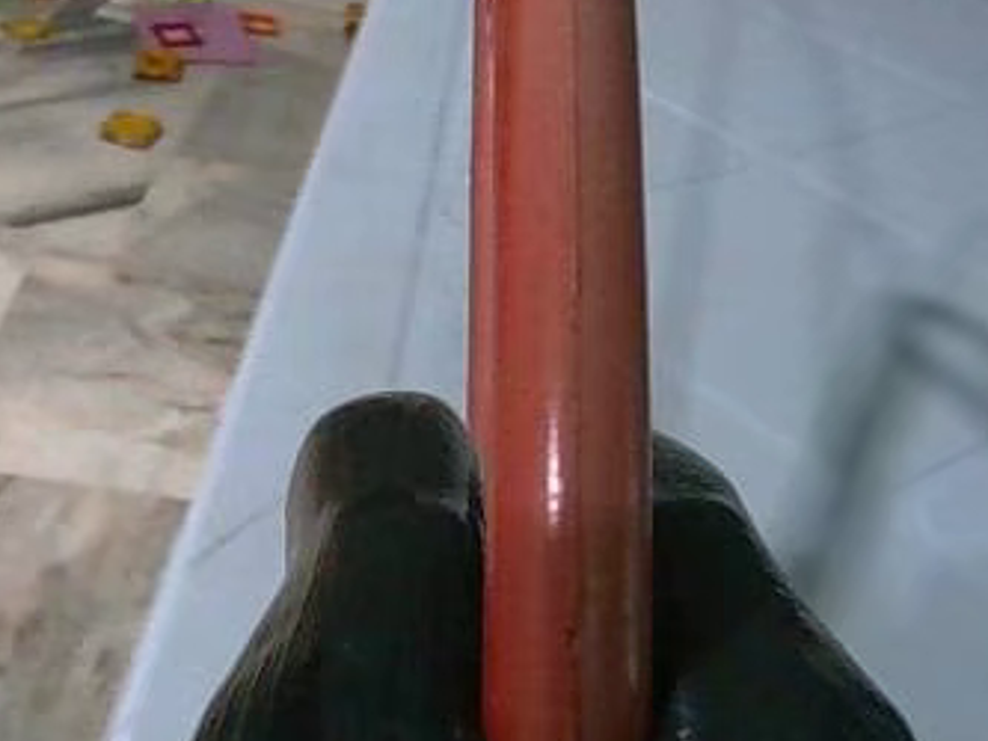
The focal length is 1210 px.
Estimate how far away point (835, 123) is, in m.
0.402
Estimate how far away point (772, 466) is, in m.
0.249
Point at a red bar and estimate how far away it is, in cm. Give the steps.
Position in the image: (562, 265)
Edges: (467, 380), (648, 382)
Apparent size = √((648 − 467)² + (382 − 380)²) = 181 px
Actual size ≈ 1.1 cm
Depth = focal length × actual size ÷ apparent size = 1210 × 1.1 ÷ 181 = 7.4 cm
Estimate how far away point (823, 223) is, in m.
0.341
